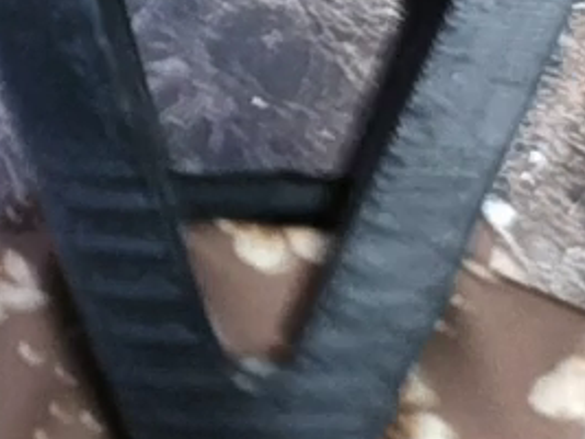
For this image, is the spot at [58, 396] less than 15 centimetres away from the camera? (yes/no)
yes
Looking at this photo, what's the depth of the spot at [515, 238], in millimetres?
Somewhere near 142 millimetres.
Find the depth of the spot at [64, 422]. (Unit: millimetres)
It's roughly 61 millimetres from the lens.
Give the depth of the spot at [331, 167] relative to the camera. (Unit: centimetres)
Estimated at 15.8 centimetres.
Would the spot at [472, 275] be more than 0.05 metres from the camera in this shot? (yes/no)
yes
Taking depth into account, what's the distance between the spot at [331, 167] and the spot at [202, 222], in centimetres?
~9.5 centimetres
